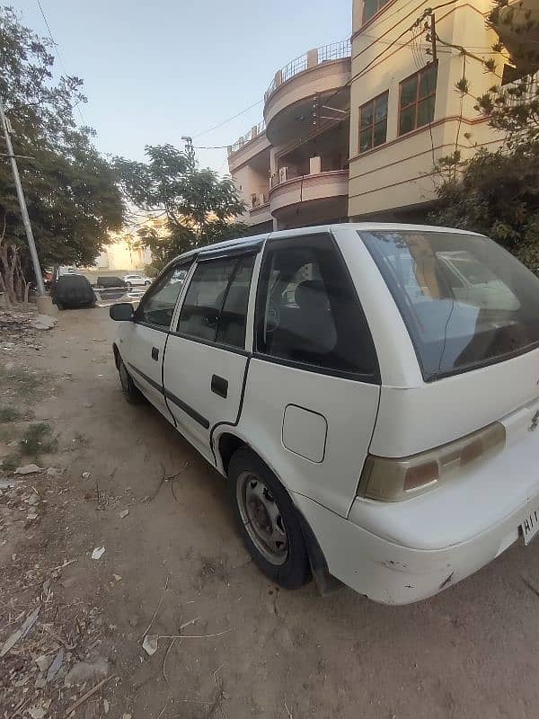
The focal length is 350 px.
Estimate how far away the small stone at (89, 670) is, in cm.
144.7
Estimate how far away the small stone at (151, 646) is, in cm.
155.3
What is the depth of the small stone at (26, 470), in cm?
281.8
